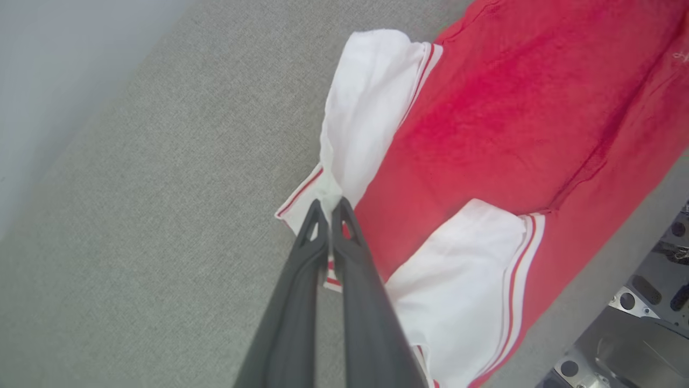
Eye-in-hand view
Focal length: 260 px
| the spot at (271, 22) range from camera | 10.4 in |
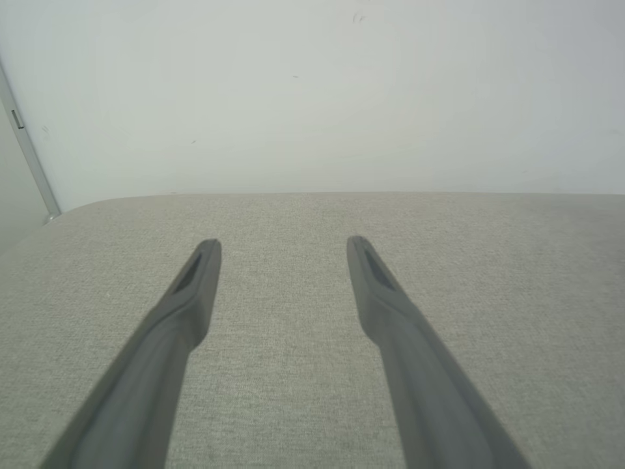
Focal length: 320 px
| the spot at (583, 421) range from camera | 8.0 in |
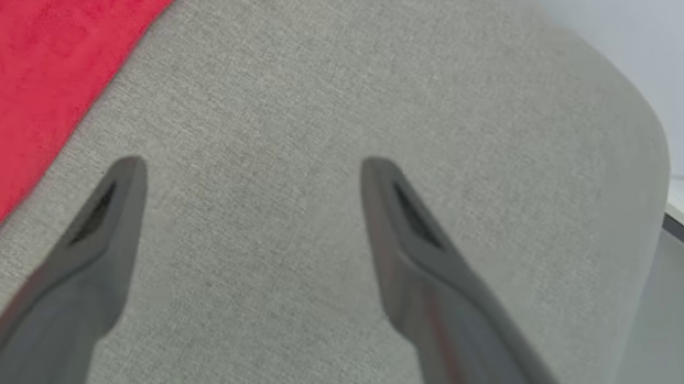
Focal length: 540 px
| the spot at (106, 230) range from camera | 3.2 in |
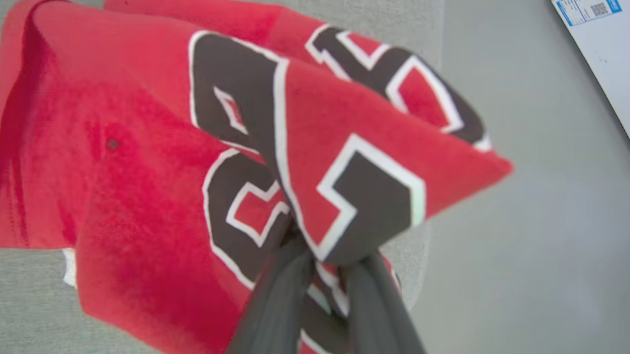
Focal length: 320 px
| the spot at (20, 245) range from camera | 6.6 in |
